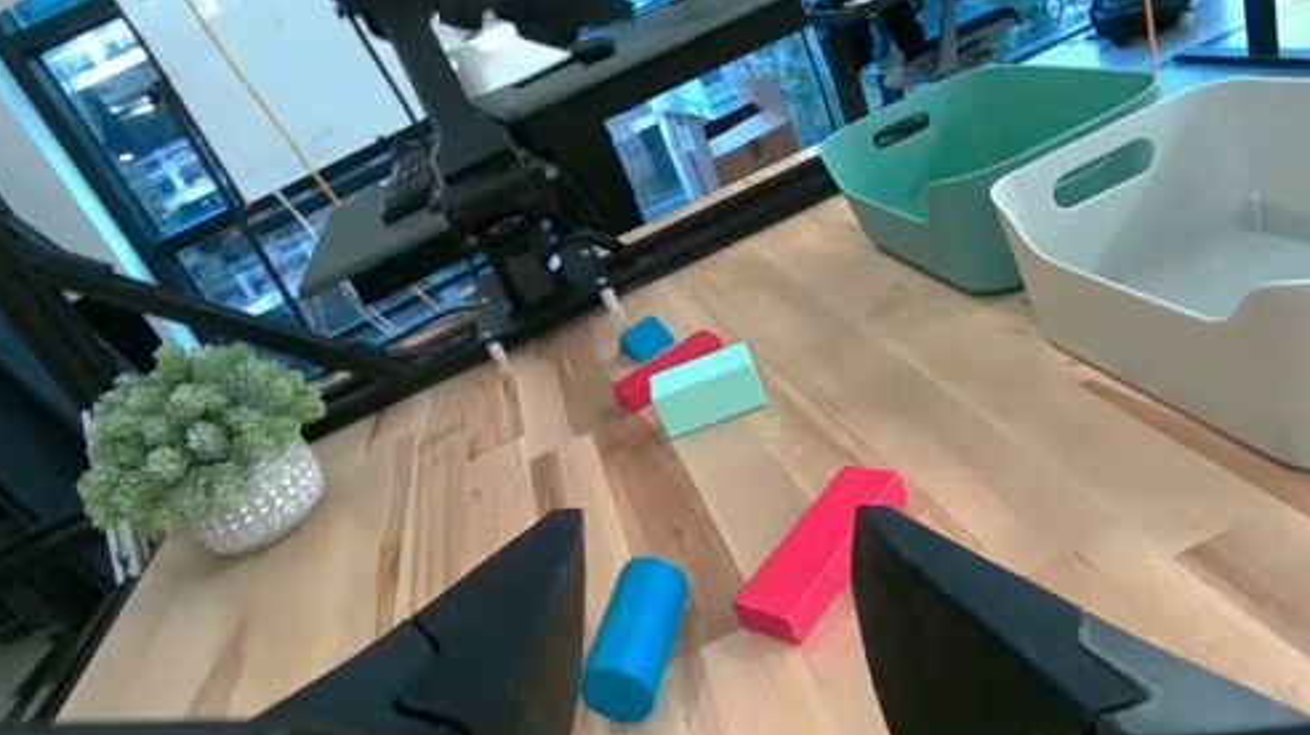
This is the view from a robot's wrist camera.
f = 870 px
A grasp on the light teal cube at (x=704, y=392) requires a jaw opening of about 0.04 m.
Looking through the camera, the light teal cube at (x=704, y=392) is about 0.50 m away.
Between the red bar at (x=800, y=579) and the small blue cube at (x=645, y=339), the lens is nearest to the red bar.
At full length, the light teal cube at (x=704, y=392) measures close to 0.06 m.
